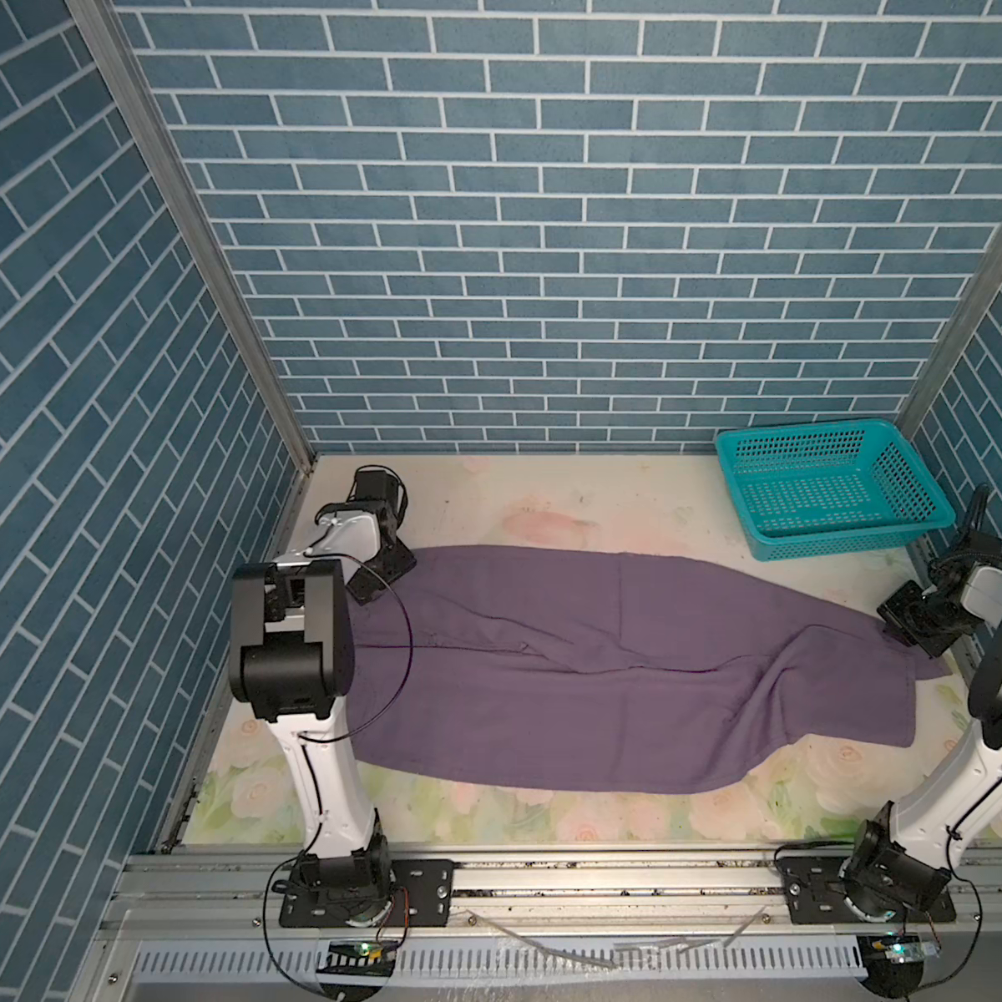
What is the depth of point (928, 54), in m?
0.754
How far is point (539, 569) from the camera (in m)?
1.062
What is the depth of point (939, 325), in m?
1.056
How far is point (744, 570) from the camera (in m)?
1.062
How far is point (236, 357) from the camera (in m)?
1.042
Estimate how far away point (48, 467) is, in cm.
65.5
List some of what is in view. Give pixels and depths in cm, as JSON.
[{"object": "teal plastic basket", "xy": [794, 489], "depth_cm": 118.8}]
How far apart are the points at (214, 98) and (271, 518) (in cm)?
65.9
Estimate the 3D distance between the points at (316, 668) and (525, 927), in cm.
44.3
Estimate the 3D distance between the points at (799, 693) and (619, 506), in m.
0.447
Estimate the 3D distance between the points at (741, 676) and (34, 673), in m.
0.860
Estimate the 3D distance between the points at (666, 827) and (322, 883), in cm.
42.0
